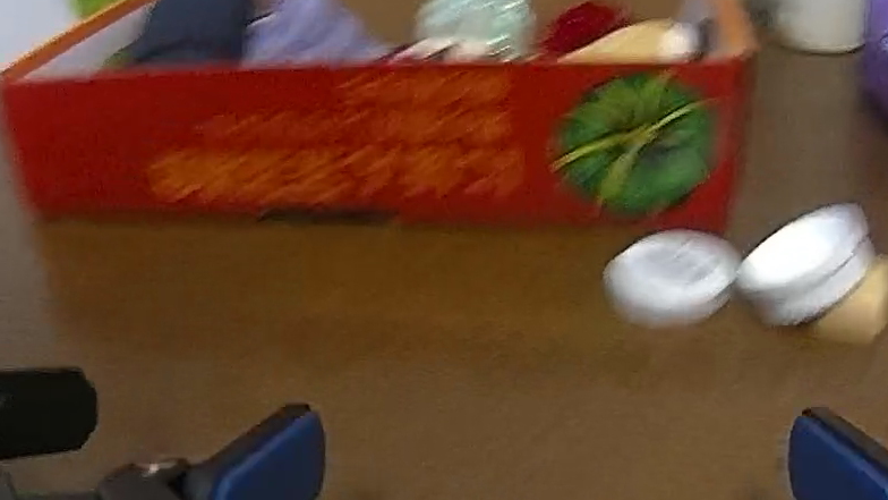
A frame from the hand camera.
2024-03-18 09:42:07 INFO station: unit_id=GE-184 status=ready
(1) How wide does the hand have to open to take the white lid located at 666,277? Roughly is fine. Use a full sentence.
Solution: A grasp on the white lid located at 666,277 requires a jaw opening of about 0.04 meters.
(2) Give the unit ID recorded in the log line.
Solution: GE-184
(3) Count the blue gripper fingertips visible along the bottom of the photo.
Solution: two
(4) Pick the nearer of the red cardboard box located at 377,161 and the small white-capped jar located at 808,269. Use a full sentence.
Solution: Of the red cardboard box located at 377,161 and the small white-capped jar located at 808,269, the shallower in depth is the small white-capped jar.
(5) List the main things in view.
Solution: red box holding colourful items, two round white-topped objects, brown surface, blue-tipped gripper fingers
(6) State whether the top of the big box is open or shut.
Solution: open
